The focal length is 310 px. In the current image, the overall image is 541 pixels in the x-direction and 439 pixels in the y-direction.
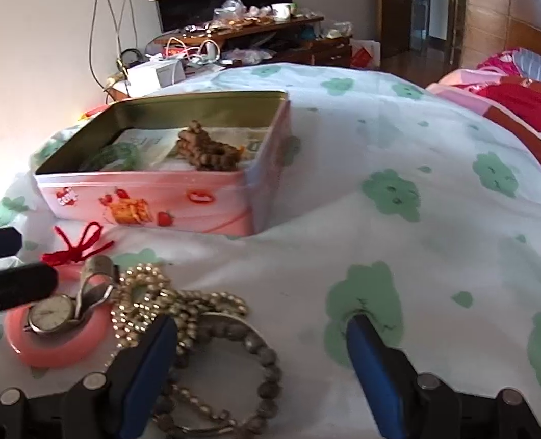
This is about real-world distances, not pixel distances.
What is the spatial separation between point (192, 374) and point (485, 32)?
10.302ft

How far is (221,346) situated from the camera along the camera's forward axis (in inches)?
5.64

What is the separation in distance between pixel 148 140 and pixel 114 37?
4.336 feet

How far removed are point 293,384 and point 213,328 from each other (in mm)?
45

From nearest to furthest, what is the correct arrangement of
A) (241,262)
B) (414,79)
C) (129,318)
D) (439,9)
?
(129,318)
(241,262)
(414,79)
(439,9)

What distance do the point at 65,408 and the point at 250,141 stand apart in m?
0.27

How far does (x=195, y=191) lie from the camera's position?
0.18 m

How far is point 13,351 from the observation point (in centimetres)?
12.8

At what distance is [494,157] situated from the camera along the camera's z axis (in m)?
0.25

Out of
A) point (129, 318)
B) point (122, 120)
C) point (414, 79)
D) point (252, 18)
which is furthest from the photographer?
point (414, 79)

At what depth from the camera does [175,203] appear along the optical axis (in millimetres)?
192

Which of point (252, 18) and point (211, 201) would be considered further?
point (252, 18)

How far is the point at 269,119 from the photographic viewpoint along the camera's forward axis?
302 mm

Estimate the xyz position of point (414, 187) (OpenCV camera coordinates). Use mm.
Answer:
(112, -26, 224)

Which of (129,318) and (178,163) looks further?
(178,163)

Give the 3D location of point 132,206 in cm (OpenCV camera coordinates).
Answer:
(-9.5, -1.0, 20.2)

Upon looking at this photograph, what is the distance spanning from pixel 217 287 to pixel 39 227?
180 millimetres

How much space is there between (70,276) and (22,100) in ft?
4.62

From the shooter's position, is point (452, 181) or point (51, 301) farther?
point (452, 181)

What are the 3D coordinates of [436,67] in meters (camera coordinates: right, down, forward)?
(1.892, -1.752, 2.882)

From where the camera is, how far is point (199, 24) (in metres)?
1.32

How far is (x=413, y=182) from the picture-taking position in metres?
0.23

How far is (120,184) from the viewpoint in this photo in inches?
7.50
